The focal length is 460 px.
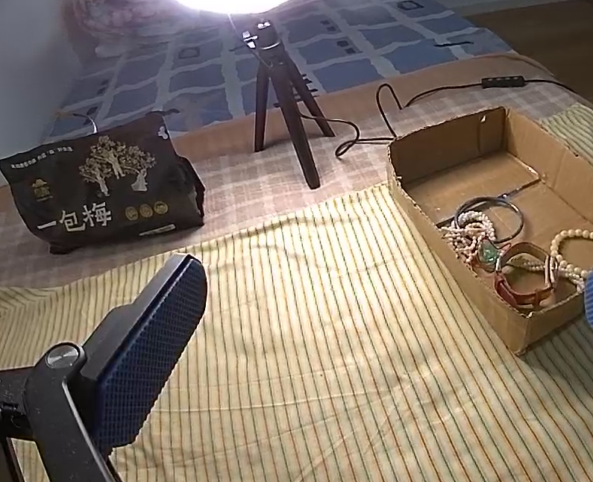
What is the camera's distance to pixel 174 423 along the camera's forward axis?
36.9 centimetres

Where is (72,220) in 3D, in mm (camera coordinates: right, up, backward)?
(-280, 10, -527)

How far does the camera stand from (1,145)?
29.19 inches

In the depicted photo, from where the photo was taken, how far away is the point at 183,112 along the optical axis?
809 millimetres

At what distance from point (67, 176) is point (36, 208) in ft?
0.232

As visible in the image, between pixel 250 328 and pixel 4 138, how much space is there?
2.190 ft

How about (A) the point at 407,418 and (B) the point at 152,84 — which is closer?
(A) the point at 407,418

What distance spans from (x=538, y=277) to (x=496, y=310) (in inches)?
3.28

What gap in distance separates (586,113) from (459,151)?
215mm

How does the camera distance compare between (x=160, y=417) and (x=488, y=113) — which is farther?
(x=488, y=113)

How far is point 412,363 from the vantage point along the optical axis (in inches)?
14.40

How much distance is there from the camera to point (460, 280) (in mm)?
387

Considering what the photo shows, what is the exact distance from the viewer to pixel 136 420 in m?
0.089

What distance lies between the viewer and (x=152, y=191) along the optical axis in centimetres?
51.1

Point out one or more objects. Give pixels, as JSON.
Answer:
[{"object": "brown bracelet", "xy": [521, 278]}, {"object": "cream bead bracelet", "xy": [579, 245]}]

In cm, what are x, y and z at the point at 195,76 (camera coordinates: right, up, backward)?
(-22.7, 33.8, -92.7)

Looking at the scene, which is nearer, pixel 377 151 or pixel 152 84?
pixel 377 151

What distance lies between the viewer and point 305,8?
3.806 feet
